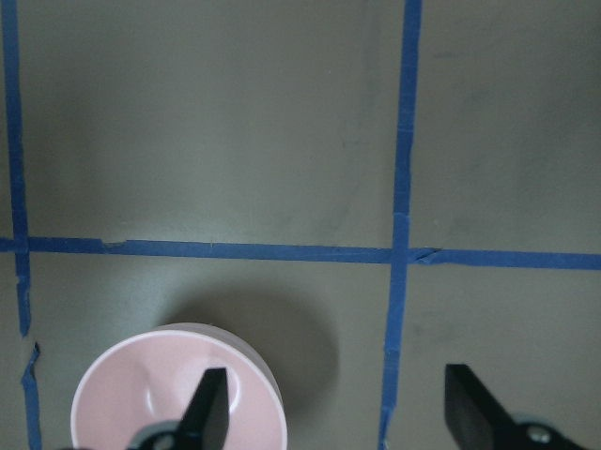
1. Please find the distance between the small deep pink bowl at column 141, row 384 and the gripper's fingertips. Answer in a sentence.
The straight-line distance between the gripper tips and the small deep pink bowl at column 141, row 384 is 0.173 m.
